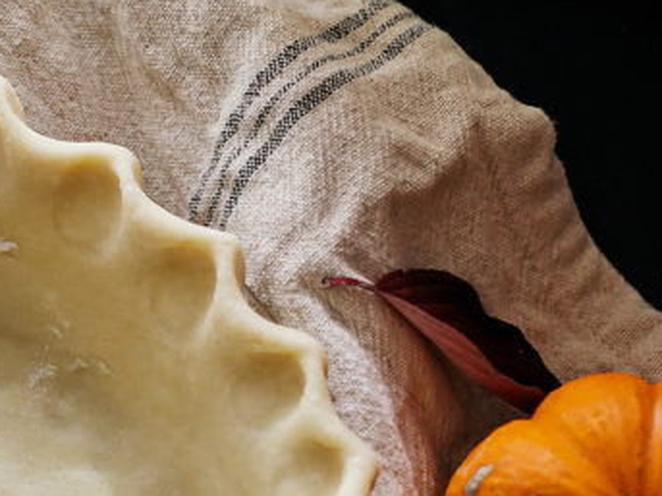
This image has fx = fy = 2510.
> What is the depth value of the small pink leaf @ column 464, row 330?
The estimated depth of the small pink leaf @ column 464, row 330 from the camera is 51.7 cm.
